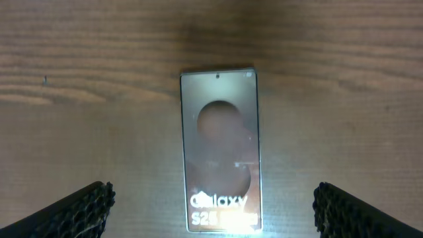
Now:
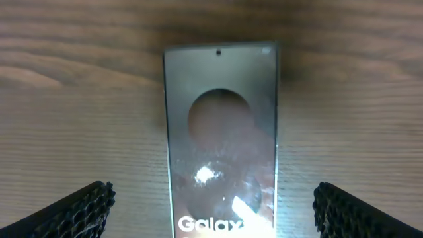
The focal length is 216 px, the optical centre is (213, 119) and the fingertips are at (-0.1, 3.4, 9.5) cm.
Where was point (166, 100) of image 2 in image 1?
[183, 109]
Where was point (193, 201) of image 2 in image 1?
[201, 183]
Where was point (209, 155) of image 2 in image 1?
[213, 148]
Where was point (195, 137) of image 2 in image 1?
[202, 135]
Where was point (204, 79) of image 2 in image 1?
[208, 94]
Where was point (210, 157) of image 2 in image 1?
[213, 150]
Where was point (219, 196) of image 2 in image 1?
[220, 178]
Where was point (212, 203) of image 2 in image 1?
[215, 184]
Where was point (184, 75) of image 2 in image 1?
[194, 92]
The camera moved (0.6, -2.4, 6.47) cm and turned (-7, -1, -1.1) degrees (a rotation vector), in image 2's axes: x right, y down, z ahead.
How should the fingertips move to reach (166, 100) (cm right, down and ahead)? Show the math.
In image 1: (183, 109)
Lens distortion: small
With the camera's turn undone = (183, 109) rotated by (7, 1, 1.1) degrees = (187, 82)
Shift in x = 187 - 166 = 21 px
Pixels from centre = 187 - 213 = -26 px
Depth = (focal length × move right - pixels from centre × move ahead) / shift = (216 × 0.6 - (-26) × 6.47) / 21 = (129.6 - (-168.22)) / 21 = 297.82 / 21 = 14.2 cm
Right of the camera = (x - centre x) × depth / focal length = (166 - 213) × 14.2 / 216 = -3.1 cm
Down from the camera = (y - centre y) × depth / focal length = (100 - 119) × 14.2 / 216 = -1.2 cm
Offset = (right, down, depth) - fingertips = (-3.1, -1.2, 14.2) - (-0.1, 3.4, 9.5) = (-3.0, -4.6, 4.7) cm
Is that point where the fingertips would close? no
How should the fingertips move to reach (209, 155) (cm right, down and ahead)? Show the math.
In image 1: (213, 148)
Lens distortion: small
With the camera's turn undone = (213, 148) rotated by (7, 1, 1.1) degrees = (216, 121)
Shift in y = 121 - 155 = -34 px
Pixels from centre = 121 - 119 = 2 px
Depth = (focal length × move down - pixels from centre × move ahead) / shift = (216 × (-2.4) - 2 × 6.47) / (-34) = (-518.4 - 12.94) / (-34) = -531.34 / (-34) = 15.6 cm
Right of the camera = (x - centre x) × depth / focal length = (209 - 213) × 15.6 / 216 = -0.3 cm
Down from the camera = (y - centre y) × depth / focal length = (155 - 119) × 15.6 / 216 = 2.6 cm
Offset = (right, down, depth) - fingertips = (-0.3, 2.6, 15.6) - (-0.1, 3.4, 9.5) = (-0.2, -0.8, 6.1) cm
Is that point where the fingertips would close? no
